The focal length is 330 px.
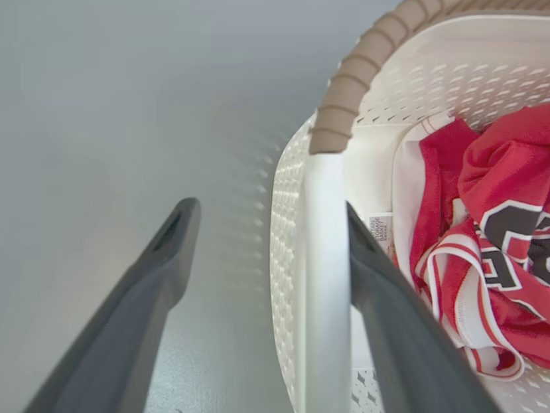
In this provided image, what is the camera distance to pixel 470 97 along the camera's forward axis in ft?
0.58

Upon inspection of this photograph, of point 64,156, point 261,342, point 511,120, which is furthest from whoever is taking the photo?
point 261,342

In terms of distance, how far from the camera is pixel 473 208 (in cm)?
17.2

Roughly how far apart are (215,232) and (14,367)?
16.1cm

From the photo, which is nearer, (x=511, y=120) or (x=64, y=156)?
(x=511, y=120)

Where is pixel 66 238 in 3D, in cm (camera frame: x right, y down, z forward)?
(-13.6, 2.1, 20.1)

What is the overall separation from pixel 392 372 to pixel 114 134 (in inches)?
8.00

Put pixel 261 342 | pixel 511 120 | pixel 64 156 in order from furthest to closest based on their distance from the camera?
pixel 261 342 → pixel 64 156 → pixel 511 120

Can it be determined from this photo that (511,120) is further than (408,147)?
No

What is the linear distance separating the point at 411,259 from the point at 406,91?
104 mm

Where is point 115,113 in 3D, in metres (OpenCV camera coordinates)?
(-0.104, -0.061, 0.201)

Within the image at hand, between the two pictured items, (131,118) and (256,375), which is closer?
(131,118)

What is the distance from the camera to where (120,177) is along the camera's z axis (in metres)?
0.21

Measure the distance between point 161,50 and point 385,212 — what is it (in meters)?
0.18

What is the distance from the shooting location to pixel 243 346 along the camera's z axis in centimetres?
24.3

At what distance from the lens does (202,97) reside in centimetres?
21.4

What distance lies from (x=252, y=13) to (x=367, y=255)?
0.662 feet

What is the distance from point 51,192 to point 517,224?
265 mm

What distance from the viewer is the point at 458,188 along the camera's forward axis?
18.2cm

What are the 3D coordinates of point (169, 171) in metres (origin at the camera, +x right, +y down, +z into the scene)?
(-0.072, -0.024, 0.214)

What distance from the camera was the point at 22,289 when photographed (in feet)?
0.65

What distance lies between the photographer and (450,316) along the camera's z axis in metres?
0.20

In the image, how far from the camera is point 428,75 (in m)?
0.15
